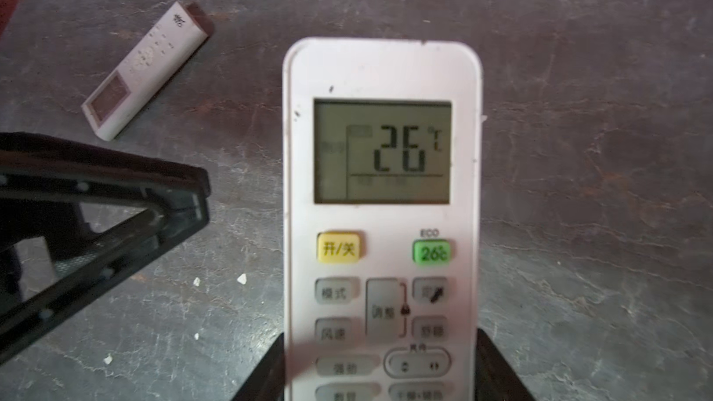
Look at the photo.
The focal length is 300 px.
The true width of the white remote control @ (175,36) is 52 millimetres.
In real life, the white remote control @ (175,36) is about 155 millimetres long.
From the viewpoint of this photo, the white air-conditioner remote @ (380,102) is 79 millimetres away.
